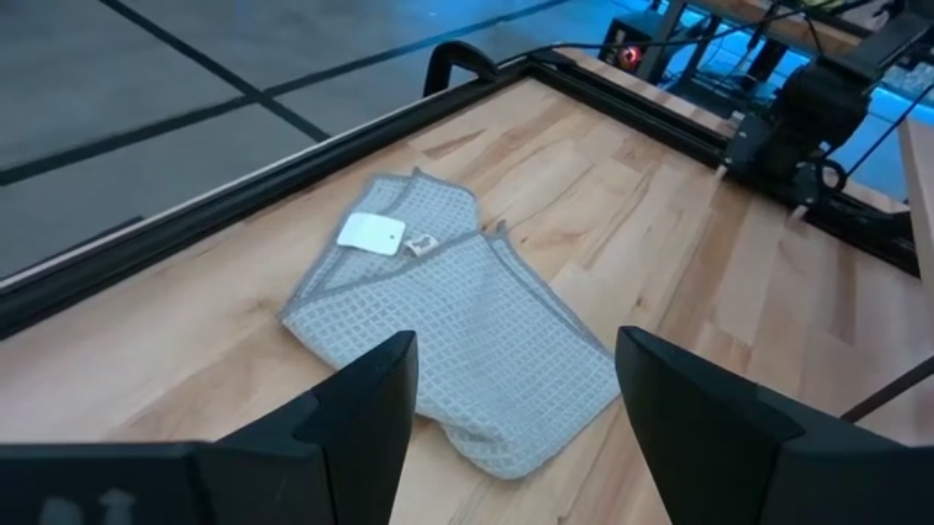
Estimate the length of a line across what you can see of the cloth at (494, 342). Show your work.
Physical size ≈ 21.4 cm
Endpoints: (362, 251), (596, 413)
Size in pixels = √((596 − 362)² + (413 − 251)²) = 285 px
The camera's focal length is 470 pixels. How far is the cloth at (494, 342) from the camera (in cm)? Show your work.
Depth = focal length × physical size ÷ size in pixels = 470 × 21.4 ÷ 285 = 35.3 cm
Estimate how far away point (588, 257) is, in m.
0.455
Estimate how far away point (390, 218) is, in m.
0.407
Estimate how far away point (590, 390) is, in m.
0.339
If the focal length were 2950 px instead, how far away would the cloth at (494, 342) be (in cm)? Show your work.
Depth = focal length × physical size ÷ size in pixels = 2950 × 21.4 ÷ 285 = 221.5 cm
